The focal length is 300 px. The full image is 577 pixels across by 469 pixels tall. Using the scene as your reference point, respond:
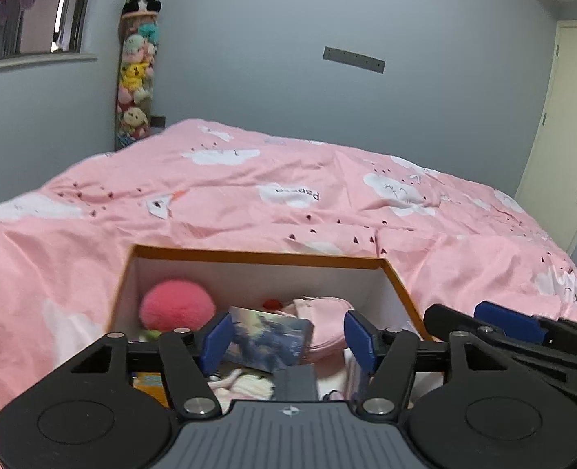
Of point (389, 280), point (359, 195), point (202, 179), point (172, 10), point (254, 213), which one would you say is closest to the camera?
point (389, 280)

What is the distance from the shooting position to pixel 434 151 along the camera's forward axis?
2.049m

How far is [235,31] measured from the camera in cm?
173.4

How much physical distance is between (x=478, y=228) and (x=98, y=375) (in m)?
1.007

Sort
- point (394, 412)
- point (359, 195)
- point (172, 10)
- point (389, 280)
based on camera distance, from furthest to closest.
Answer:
point (172, 10), point (359, 195), point (389, 280), point (394, 412)

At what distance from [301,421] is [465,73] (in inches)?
97.13

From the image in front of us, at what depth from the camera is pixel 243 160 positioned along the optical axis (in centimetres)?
80.9

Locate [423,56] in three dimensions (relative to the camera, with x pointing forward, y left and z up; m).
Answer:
(1.736, -0.946, 1.272)

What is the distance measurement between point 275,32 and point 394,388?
86.28 inches

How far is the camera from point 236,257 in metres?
0.318

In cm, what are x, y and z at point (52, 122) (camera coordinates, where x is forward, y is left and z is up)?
(121.3, 129.3, 63.1)

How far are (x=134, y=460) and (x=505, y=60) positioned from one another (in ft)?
8.931

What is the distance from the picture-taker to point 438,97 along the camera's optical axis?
1861 millimetres

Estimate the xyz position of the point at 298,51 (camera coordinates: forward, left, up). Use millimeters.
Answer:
(1799, -67, 1240)

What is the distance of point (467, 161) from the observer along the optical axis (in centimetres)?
205.6

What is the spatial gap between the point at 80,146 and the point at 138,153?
1204mm

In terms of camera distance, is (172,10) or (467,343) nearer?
(467,343)

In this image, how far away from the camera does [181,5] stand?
1.614 metres

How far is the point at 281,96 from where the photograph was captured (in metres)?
1.951

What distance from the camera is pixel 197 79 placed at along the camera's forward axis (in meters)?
1.893

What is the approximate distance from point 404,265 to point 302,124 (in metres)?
1.752

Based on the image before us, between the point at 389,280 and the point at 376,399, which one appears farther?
the point at 389,280

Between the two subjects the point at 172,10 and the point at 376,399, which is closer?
the point at 376,399
